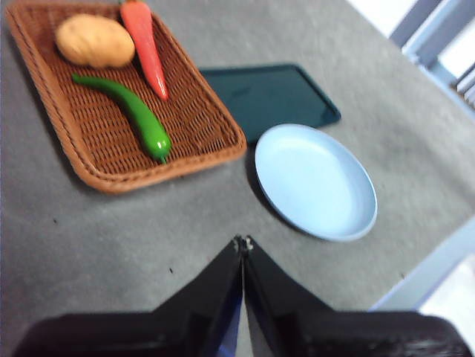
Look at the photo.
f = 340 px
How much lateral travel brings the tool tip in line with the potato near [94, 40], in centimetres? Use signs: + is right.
-18.1
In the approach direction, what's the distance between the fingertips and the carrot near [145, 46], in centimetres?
37.3
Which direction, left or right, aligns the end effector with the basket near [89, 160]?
left
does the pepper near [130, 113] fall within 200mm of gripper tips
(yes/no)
no
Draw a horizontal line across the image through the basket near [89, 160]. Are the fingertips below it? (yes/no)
yes
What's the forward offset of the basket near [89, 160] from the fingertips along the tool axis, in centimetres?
18.0
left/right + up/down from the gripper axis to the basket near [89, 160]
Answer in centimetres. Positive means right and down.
-14.0, 2.0
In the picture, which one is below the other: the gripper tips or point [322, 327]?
point [322, 327]
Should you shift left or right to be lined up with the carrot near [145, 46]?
left
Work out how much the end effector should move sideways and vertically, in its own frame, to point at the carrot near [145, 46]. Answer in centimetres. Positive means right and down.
-13.1, -7.9
